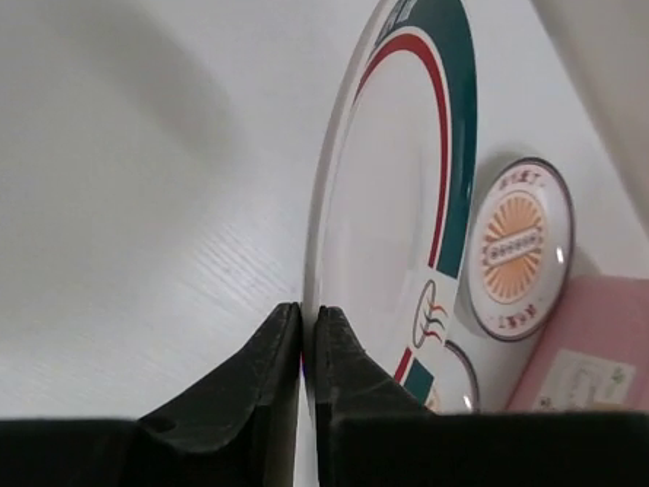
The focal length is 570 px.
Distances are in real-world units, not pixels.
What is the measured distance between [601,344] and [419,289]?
14.51 inches

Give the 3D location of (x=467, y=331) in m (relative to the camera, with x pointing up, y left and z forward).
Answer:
(-0.083, -0.134, 0.532)

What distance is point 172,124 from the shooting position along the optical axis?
0.34 metres

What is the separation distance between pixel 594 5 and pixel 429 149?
1.257ft

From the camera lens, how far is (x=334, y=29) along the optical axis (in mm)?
398

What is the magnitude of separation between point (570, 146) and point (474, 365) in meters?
0.26

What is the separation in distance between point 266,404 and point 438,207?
193 millimetres

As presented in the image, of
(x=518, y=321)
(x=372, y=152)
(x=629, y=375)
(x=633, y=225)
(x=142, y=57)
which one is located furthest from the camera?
(x=633, y=225)

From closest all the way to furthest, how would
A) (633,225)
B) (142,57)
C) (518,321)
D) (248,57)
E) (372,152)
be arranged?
(372,152), (142,57), (248,57), (518,321), (633,225)

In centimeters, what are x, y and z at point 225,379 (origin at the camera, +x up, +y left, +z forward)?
(-2.2, 1.6, 9.4)

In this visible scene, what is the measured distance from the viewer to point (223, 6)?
0.35 metres

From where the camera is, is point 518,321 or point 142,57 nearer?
point 142,57

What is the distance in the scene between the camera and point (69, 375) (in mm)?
316

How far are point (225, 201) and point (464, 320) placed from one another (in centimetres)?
27.1

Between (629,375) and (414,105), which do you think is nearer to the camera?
(414,105)

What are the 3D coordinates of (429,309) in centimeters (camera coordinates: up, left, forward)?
(-3.3, -5.2, 28.0)

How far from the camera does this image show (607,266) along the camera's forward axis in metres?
0.69

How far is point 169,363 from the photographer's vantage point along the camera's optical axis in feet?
1.15

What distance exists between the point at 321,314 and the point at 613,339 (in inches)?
19.84

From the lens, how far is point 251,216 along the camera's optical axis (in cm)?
37.4

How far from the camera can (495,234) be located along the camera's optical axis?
53.1 centimetres

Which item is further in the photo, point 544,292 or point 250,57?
point 544,292

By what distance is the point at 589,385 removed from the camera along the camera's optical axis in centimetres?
53.1
